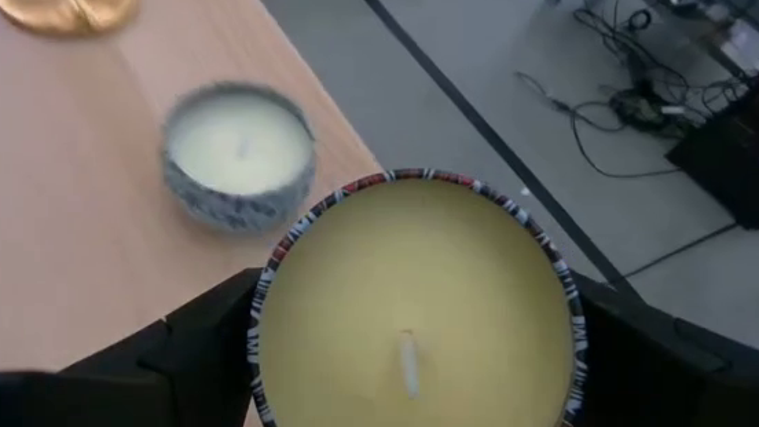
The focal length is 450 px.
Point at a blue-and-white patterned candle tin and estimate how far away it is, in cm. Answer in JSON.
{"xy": [238, 137], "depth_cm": 18.4}
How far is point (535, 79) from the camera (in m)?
2.080
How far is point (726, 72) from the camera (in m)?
2.269
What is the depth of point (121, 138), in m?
0.205
